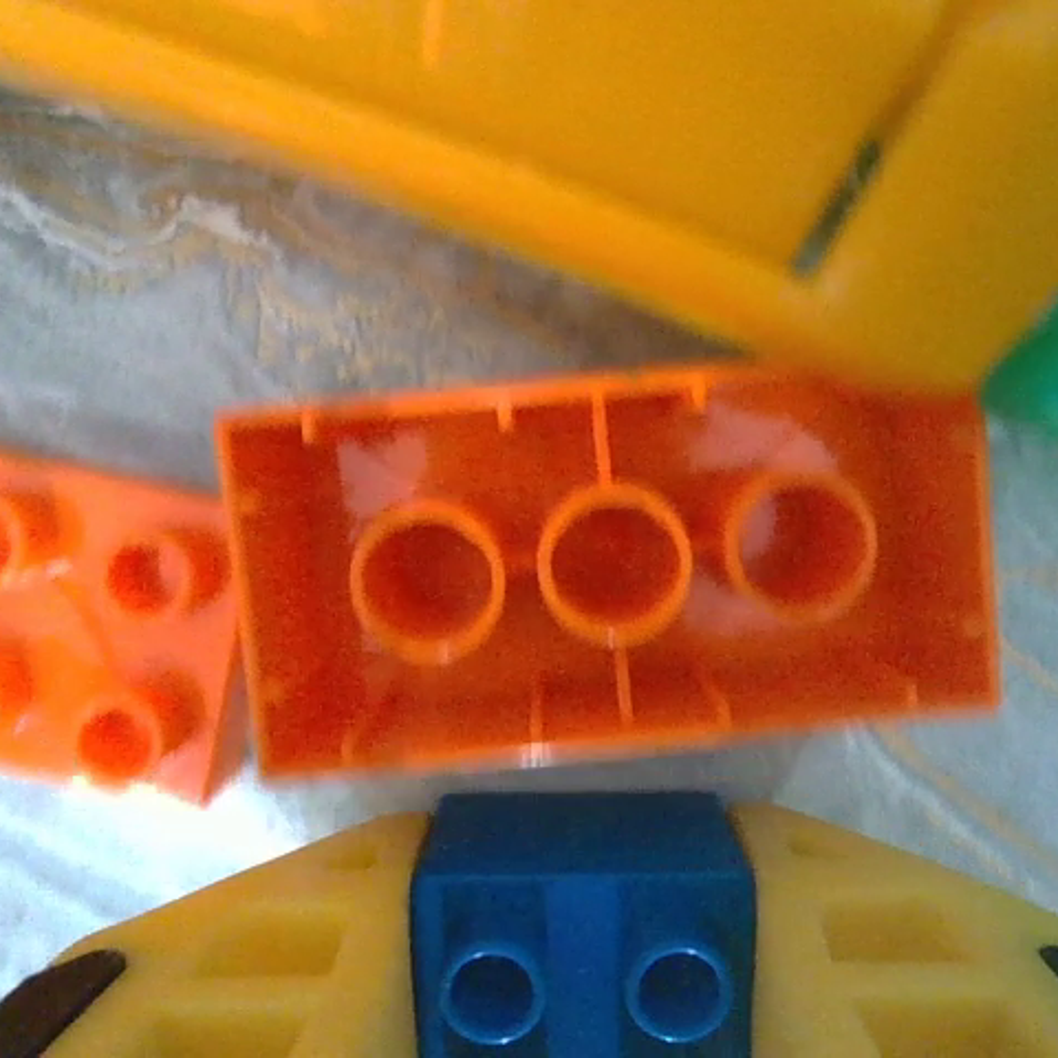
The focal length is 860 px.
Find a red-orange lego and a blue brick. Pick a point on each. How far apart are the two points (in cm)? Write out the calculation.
Red-orange lego: pixel (622, 563), depth ~ 8.2 cm
Blue brick: pixel (583, 924), depth ~ 7.3 cm
Difference in the image plane ~ 3.1 cm
Depth difference = 8.2 - 7.3 = 0.9 cm
Straight-line distance = sqrt(difference in the image plane**2 + depth difference**2) = sqrt(3.1**2 + 0.9**2) = 3.2 cm
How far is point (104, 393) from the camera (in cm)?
9.2
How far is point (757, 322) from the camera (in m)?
0.063
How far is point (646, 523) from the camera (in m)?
0.078
